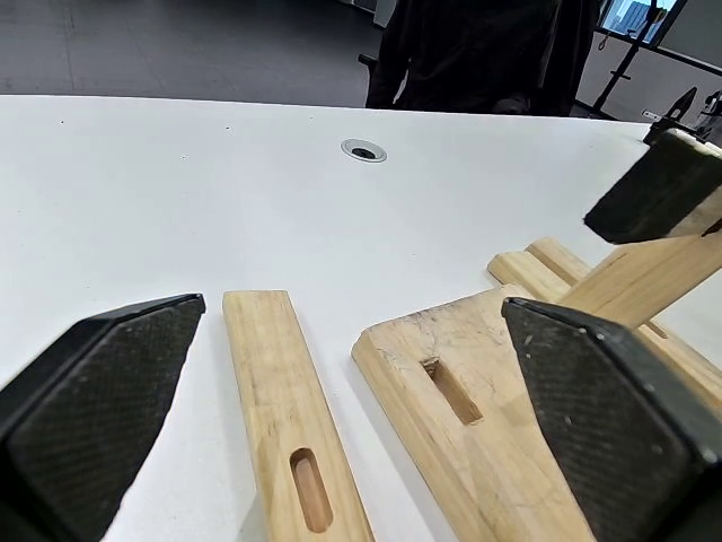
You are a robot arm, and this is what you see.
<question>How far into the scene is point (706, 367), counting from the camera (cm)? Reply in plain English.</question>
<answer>Roughly 23.4 centimeters.</answer>
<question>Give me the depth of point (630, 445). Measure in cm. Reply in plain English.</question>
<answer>Approximately 5.7 centimeters.</answer>
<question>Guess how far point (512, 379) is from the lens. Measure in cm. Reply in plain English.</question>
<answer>Roughly 18.9 centimeters from the viewpoint.</answer>
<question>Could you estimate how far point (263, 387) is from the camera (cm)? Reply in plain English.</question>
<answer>Roughly 16.1 centimeters.</answer>
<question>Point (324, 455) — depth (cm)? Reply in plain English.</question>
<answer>Depth: 14.6 centimeters.</answer>
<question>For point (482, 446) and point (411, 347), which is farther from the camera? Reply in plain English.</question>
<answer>Point (411, 347), it's more distant.</answer>
